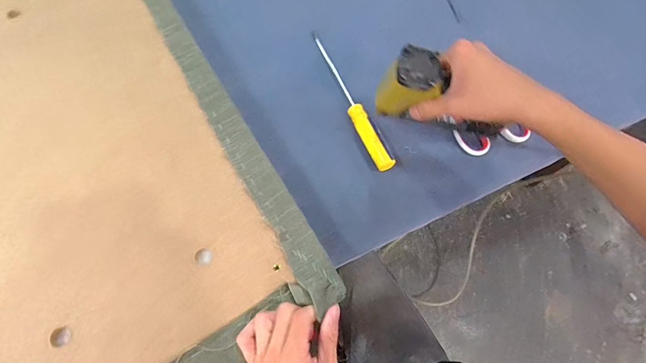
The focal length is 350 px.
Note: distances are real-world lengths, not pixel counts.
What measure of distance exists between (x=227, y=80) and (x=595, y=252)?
4.499 ft

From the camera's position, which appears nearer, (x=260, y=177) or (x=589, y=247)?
(x=260, y=177)

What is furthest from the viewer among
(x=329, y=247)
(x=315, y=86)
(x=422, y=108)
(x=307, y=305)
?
(x=315, y=86)

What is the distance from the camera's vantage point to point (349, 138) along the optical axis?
529 millimetres

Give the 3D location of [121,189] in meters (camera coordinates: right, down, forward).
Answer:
(-0.245, 0.010, 0.423)

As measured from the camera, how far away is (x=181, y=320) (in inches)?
14.79

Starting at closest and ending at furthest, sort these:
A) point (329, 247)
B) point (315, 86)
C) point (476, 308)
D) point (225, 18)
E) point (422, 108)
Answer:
point (422, 108)
point (329, 247)
point (315, 86)
point (225, 18)
point (476, 308)

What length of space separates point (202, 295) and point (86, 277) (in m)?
0.129

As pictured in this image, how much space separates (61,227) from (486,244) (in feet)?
4.036

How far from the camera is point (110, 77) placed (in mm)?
489

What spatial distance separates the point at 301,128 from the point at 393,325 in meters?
0.344

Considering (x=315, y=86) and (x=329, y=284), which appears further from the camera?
(x=315, y=86)

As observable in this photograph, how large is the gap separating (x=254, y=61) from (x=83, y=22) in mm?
256

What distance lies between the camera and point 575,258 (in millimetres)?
1238

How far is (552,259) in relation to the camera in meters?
1.242

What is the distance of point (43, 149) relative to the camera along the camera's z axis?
0.439 m

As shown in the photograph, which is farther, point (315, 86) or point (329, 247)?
point (315, 86)

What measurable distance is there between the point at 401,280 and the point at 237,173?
92.0 centimetres

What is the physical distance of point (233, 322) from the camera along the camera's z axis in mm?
375

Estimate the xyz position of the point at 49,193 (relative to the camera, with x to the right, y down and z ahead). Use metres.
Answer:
(-0.330, 0.015, 0.419)

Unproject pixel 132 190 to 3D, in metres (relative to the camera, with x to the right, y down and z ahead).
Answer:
(-0.233, 0.011, 0.424)

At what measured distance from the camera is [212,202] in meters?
0.425

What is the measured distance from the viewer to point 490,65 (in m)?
0.361
